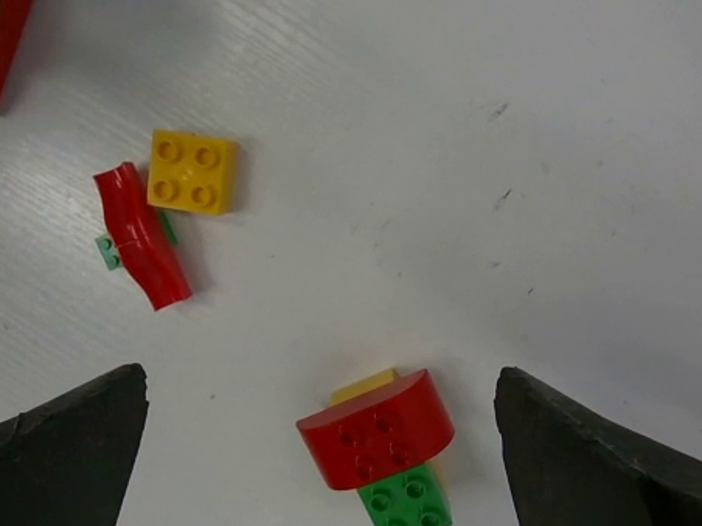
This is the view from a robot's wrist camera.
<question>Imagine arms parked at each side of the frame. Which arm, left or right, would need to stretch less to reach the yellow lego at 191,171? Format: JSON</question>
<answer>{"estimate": "left"}</answer>
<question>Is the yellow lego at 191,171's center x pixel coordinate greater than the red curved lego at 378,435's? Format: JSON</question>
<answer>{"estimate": "no"}</answer>
